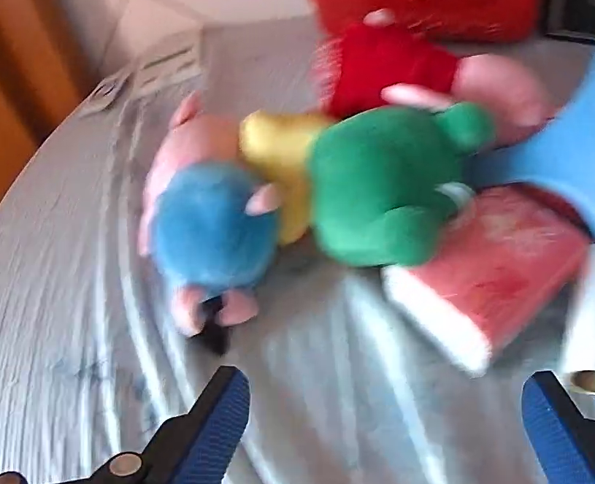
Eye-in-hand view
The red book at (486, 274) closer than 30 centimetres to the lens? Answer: Yes.
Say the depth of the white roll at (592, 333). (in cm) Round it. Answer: 22 centimetres.
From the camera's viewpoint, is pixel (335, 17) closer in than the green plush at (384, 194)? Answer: No.
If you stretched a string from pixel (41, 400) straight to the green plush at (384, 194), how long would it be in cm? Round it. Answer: 32 centimetres.
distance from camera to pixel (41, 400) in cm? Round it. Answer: 32 centimetres.
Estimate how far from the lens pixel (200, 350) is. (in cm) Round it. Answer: 32 centimetres.
